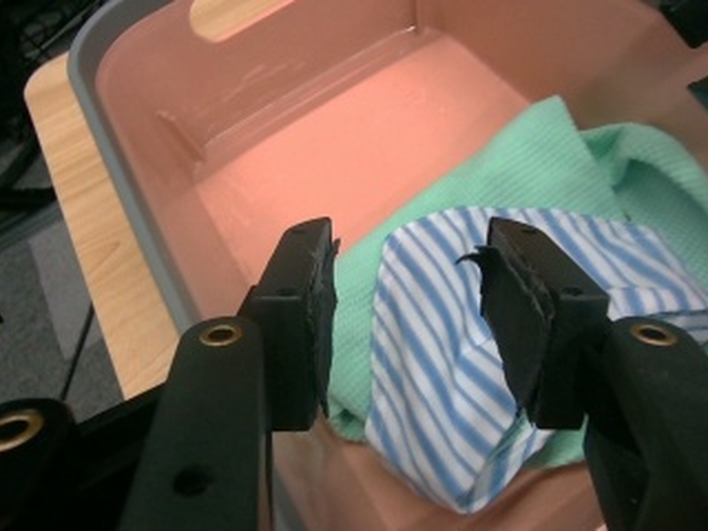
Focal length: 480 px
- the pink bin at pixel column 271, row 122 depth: 27.8 cm.
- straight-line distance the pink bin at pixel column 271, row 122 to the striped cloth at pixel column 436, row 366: 17.9 cm.
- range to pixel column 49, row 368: 108.4 cm.
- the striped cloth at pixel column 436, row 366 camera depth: 16.7 cm.
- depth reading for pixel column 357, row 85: 27.9 cm.
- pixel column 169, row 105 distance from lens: 24.9 cm.
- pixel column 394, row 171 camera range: 24.9 cm.
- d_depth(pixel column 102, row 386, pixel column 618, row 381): 97.2 cm.
